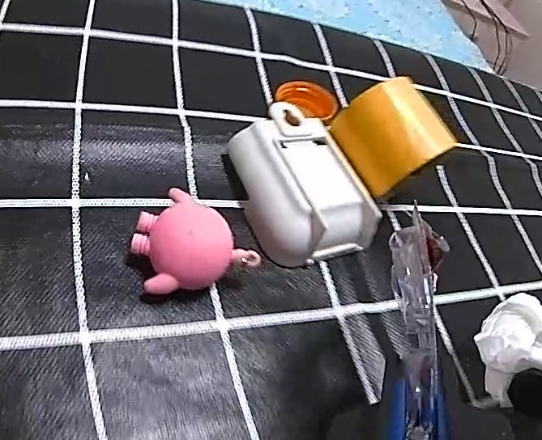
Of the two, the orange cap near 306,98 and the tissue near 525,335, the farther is the orange cap.
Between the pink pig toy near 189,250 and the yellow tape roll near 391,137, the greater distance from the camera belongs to the yellow tape roll.
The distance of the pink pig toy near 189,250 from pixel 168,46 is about 13.5 centimetres.
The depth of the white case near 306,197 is 19.0 centimetres.
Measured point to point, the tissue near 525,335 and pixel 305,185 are 10.0 centimetres apart.
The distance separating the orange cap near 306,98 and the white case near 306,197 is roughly 7.4 centimetres.
